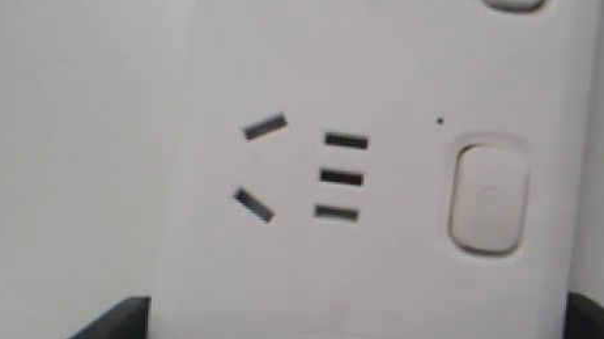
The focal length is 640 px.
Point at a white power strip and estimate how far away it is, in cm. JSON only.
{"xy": [360, 295], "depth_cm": 11.0}
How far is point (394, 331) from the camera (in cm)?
10.9
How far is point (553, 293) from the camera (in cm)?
11.1
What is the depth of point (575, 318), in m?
0.114
